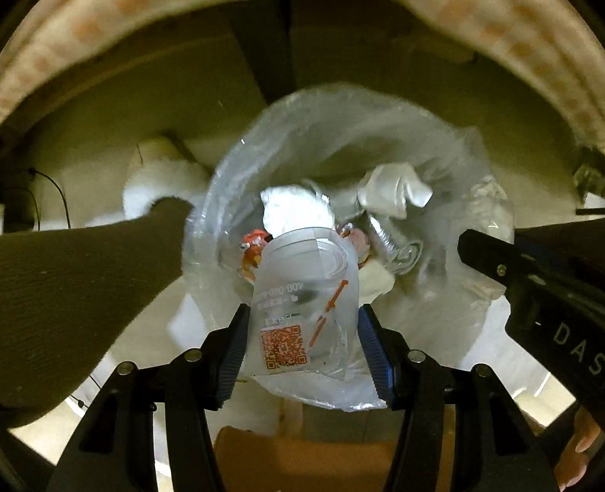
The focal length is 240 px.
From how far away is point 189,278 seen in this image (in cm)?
14.9

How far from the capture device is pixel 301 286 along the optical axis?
108 mm

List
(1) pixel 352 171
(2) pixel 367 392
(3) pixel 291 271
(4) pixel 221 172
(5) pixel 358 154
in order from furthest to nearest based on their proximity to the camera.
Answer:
(1) pixel 352 171 > (5) pixel 358 154 > (2) pixel 367 392 > (4) pixel 221 172 > (3) pixel 291 271

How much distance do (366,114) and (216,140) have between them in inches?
8.72

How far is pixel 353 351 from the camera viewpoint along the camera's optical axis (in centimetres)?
10.5

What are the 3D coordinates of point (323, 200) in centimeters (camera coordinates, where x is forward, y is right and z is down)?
(24.4, 2.1, -4.6)

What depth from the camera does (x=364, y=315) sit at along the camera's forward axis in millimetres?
105

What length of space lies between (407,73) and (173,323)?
60.4 cm

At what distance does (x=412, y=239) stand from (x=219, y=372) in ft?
0.809

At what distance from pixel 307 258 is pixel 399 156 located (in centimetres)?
15.8

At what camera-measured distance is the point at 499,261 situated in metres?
0.081

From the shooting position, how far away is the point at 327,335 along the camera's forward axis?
102 mm

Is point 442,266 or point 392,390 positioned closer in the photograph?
point 392,390

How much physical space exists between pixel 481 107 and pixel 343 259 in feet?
1.506

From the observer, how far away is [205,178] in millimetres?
261

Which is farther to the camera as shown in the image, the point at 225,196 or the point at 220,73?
the point at 220,73

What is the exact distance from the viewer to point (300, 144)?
0.188 meters

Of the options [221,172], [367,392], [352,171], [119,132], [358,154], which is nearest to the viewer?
[221,172]

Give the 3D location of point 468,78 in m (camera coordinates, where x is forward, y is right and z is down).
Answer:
(0.292, 0.316, -0.321)

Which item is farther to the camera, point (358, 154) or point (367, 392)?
point (358, 154)

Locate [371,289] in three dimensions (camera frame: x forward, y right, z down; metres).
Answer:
(0.283, 0.084, 0.052)

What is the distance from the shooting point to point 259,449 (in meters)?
0.172

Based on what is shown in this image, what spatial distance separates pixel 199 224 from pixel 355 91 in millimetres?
142
